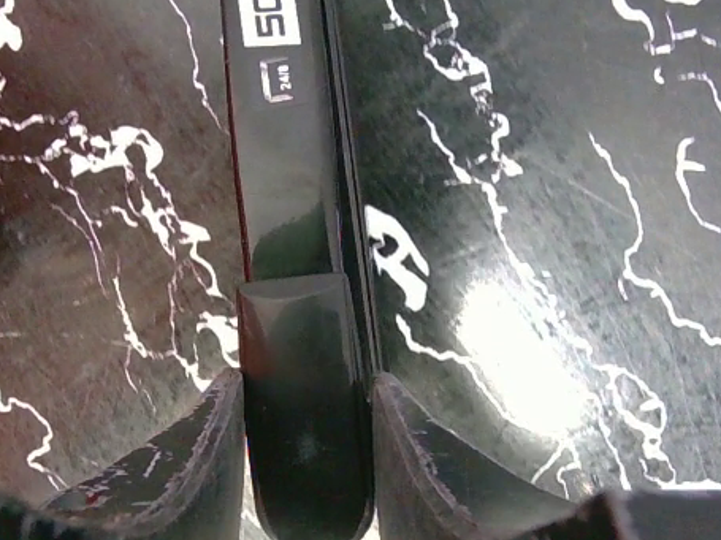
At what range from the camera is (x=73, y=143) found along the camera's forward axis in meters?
0.193

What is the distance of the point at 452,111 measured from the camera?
0.604ft

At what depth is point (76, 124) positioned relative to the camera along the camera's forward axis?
0.631ft

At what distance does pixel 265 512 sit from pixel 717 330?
0.141 m

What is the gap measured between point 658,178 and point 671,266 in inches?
1.02

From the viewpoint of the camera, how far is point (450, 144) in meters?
0.185

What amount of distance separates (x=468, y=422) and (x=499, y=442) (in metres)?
0.012

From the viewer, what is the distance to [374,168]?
18.7cm

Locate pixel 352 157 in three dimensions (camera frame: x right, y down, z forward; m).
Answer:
(-0.002, -0.029, 0.162)

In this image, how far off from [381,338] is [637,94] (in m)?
0.100

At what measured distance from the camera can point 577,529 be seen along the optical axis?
0.135ft

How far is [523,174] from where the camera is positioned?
0.185 meters

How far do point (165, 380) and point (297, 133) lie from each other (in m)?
0.102

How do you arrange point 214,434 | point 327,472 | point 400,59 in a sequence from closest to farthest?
point 214,434, point 327,472, point 400,59

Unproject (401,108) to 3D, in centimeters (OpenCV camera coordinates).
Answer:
(1.2, -4.7, 18.5)

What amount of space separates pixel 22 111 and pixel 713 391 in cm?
23.0

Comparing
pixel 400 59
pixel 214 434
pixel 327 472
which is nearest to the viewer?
pixel 214 434

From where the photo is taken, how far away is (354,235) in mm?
151

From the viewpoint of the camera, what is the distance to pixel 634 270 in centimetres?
18.6

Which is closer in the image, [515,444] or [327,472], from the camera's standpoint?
[327,472]

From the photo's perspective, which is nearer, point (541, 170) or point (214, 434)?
point (214, 434)

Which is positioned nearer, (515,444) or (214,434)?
(214,434)

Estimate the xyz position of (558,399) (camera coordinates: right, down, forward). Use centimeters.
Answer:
(6.1, 4.0, 19.3)
